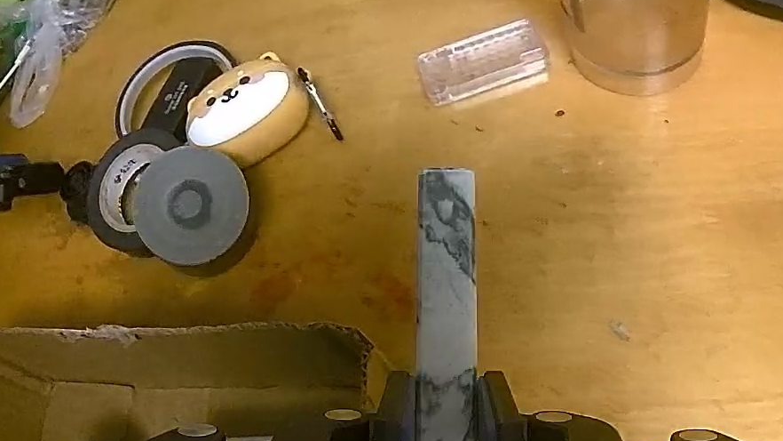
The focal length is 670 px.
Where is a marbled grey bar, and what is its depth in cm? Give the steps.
Pixel: (446, 332)
Edge pixels: (416, 369), (475, 369)
Span in the image = 475 − 416 = 59 px
True span ≈ 1.1 cm
Distance from the camera = focal length × true span ÷ span in the image = 670 × 1.1 ÷ 59 = 12.5 cm
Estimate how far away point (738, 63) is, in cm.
31.6
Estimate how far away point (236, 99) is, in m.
0.331
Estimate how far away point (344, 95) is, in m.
0.372
